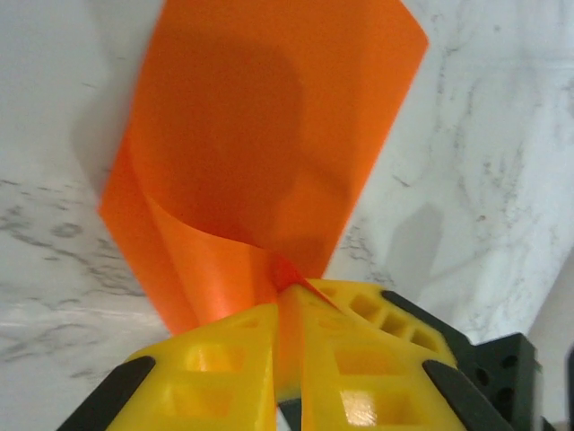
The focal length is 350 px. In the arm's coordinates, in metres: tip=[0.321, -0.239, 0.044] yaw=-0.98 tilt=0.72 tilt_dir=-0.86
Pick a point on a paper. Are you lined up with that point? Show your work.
Paper: at (259, 134)
Where the gripper would land if lowered straight down: (231, 275)
Error right in the image ≈ 0.016 m
Error up in the image ≈ 0.043 m
Image right, in the arm's axes = (cos(yaw), sin(yaw)) = (cos(-0.98), sin(-0.98)) = (0.557, -0.830)
Image up, in the arm's axes = (-sin(yaw), cos(yaw)) = (0.830, 0.557)
Move = error right × image right + error up × image up = 0.016 × (0.557, -0.830) + 0.043 × (0.830, 0.557) = (0.045, 0.011) m
New position = tip + move = (0.321, -0.239) + (0.045, 0.011) = (0.366, -0.228) m
Distance to move = √(0.045² + 0.011²) = 0.046 m
Lined up (within 0.02 m)? 0.046 ≥ 0.02, so no
